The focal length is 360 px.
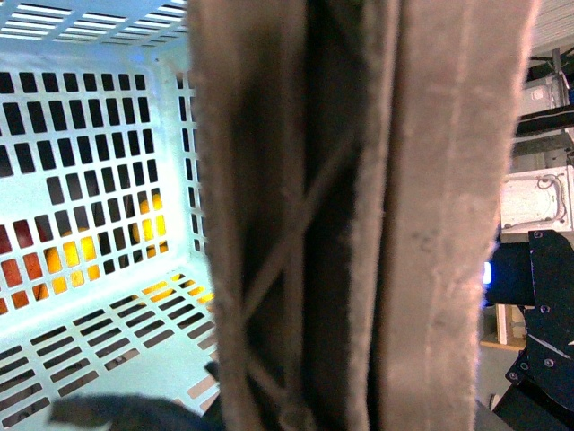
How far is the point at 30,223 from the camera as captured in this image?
0.886ft

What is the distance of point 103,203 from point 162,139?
0.251 feet

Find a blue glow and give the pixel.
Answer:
[487,273]

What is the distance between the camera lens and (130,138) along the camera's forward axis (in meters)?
0.311

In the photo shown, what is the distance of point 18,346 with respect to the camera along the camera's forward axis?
274 millimetres

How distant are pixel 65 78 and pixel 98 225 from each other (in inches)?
4.69

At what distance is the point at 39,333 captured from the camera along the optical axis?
0.286 meters

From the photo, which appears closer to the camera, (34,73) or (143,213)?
(34,73)

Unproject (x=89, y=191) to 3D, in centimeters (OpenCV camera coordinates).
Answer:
(-16.4, -2.4, 29.6)

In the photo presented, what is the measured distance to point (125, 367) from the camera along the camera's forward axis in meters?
0.259

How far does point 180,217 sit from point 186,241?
2.6 cm

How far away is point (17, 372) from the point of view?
0.836 feet

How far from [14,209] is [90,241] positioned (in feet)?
0.200

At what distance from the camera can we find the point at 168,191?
1.127ft

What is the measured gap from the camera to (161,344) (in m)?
0.280

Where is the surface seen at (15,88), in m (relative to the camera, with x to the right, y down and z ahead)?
(-0.185, -0.090, 0.242)

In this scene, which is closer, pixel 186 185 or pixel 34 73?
pixel 34 73
